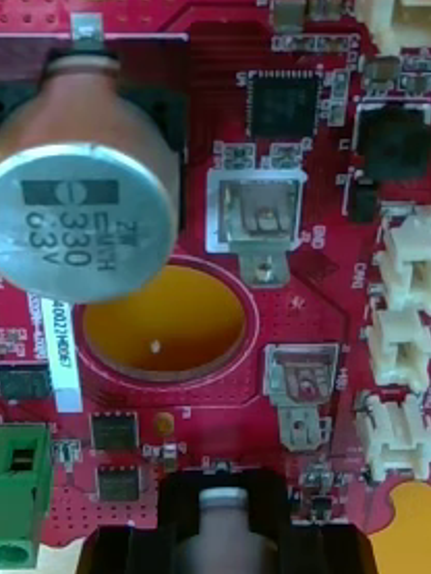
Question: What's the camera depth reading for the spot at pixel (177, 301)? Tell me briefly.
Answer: Approximately 4 inches.

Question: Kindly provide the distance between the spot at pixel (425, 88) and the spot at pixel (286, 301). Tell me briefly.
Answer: ~1 inch

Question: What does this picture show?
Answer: It is a close-up view of a red circuit board with a large round capacitor, metal tabs, black chips, white connectors on the right and a green connector at the lower left.

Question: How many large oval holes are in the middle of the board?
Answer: Just one.

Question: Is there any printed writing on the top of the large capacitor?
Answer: Yes, there are numbers and letters printed on its top.

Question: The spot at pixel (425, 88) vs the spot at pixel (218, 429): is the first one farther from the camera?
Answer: No

